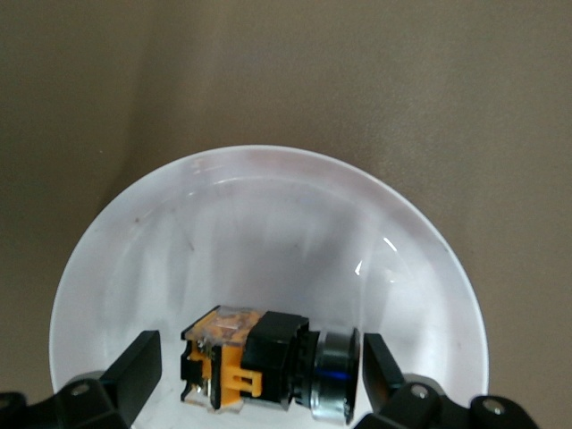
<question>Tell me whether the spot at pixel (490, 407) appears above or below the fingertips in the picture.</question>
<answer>below</answer>
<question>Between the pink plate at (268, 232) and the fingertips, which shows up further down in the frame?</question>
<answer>the fingertips</answer>
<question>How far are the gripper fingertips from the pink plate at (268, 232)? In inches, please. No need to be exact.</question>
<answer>2 inches</answer>
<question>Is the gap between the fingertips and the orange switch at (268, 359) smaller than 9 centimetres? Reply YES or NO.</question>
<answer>YES</answer>
